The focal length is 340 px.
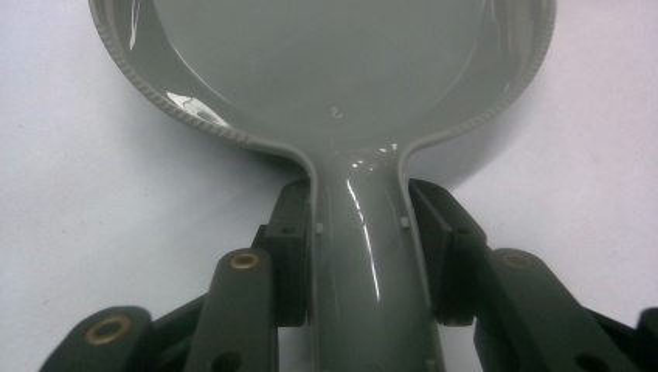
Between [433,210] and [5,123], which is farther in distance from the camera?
[5,123]

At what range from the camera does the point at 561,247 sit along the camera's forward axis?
0.395 feet

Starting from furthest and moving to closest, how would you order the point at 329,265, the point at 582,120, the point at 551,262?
the point at 582,120, the point at 551,262, the point at 329,265

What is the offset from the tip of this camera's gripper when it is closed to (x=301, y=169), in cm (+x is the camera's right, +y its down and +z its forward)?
(-1.9, -1.3, 0.1)

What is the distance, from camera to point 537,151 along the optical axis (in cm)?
13.6

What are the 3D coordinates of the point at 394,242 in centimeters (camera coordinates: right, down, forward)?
(1.5, 1.3, 8.0)

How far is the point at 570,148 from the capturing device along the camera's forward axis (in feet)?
0.450

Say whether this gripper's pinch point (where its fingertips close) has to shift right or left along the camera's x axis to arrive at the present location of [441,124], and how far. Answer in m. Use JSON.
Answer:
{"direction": "right", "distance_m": 0.024}

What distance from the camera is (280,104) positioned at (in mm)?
125

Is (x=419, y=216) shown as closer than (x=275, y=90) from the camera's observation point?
Yes

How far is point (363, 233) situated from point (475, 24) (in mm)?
108

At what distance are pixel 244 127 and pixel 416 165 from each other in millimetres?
65

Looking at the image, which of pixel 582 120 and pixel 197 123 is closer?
pixel 197 123

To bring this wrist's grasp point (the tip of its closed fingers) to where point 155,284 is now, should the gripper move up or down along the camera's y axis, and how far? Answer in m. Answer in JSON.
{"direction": "down", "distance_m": 0.025}

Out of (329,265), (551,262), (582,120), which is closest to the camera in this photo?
(329,265)

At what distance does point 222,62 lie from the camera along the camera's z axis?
13.3 centimetres

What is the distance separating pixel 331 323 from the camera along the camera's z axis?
72 millimetres

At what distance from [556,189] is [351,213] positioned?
94 mm

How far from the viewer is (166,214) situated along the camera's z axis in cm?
12.1

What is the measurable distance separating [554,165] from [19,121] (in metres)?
0.215

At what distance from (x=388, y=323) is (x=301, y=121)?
76 mm

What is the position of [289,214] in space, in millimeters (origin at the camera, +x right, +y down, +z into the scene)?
(-9, 7, 80)

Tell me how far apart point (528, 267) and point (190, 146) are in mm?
118

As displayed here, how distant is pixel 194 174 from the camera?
5.00 inches

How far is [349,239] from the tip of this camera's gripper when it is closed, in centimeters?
3.3

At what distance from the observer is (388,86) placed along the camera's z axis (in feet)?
0.429

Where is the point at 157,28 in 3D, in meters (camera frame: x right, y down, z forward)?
(-0.065, -0.060, 0.127)
